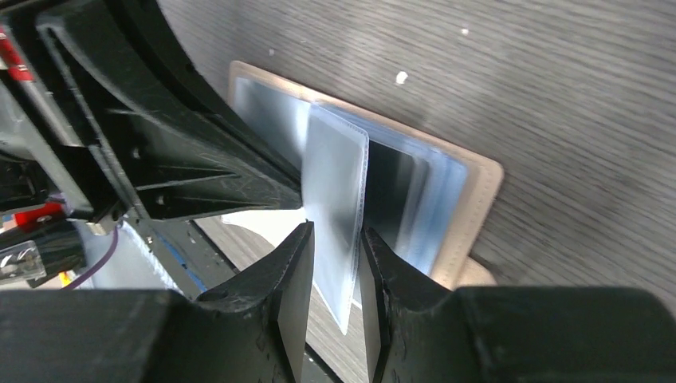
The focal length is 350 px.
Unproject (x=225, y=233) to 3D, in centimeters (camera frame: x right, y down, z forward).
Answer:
(-9.2, 3.2, 27.5)

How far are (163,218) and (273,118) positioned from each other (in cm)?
7.8

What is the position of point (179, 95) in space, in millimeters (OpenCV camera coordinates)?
(-74, -45, 158)

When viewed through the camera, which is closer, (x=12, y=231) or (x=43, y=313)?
(x=43, y=313)

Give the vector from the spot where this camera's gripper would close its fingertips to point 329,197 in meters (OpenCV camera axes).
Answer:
(-0.002, -0.015, 0.009)

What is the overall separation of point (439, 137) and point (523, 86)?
1.33 inches

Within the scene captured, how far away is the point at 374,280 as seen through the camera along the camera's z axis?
0.291 feet

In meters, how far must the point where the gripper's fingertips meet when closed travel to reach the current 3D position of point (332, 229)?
0.012

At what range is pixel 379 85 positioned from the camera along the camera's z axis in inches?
5.73

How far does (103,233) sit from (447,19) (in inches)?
6.99

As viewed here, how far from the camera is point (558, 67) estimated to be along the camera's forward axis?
0.104m

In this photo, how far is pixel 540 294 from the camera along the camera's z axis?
0.034m

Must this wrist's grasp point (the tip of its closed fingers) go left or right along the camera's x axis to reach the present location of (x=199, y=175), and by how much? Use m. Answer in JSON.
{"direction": "left", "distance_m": 0.063}

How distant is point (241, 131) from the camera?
170 mm

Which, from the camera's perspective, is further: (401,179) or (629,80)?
(401,179)

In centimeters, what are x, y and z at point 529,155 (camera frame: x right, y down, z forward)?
(6.4, -1.3, 11.6)

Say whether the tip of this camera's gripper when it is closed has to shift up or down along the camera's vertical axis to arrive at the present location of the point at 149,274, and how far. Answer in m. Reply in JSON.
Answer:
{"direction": "down", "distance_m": 0.086}

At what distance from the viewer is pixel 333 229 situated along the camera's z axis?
16.2 cm

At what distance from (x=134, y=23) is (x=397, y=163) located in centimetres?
12.2

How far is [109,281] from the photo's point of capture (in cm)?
60.1

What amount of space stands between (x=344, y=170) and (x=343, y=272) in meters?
0.051

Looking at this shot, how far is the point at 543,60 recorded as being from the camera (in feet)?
0.347

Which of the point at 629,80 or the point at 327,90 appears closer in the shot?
the point at 629,80

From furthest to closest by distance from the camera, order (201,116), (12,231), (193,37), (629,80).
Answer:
1. (12,231)
2. (193,37)
3. (201,116)
4. (629,80)

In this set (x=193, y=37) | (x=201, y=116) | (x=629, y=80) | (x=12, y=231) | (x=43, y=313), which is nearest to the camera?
(x=43, y=313)

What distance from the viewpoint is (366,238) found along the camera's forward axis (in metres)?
0.123
